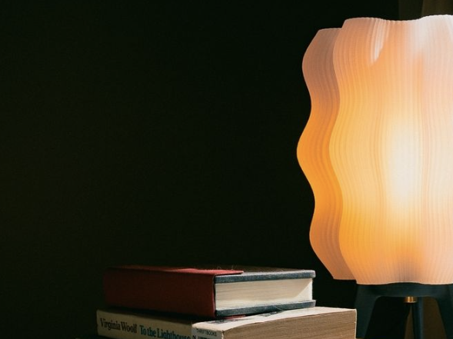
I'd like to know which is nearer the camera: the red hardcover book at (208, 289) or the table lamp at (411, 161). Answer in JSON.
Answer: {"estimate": "red hardcover book"}
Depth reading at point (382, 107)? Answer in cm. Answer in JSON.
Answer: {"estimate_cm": 118.3}
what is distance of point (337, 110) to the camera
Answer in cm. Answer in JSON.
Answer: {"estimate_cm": 122.7}
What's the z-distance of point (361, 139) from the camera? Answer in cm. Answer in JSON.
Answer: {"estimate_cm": 119.7}
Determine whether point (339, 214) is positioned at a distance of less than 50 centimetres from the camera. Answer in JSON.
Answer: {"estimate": false}
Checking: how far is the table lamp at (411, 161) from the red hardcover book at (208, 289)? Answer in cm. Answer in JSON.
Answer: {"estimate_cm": 27.0}
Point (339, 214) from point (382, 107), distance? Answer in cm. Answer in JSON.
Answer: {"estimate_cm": 12.0}
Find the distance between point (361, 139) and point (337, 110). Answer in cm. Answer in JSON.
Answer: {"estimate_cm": 4.9}
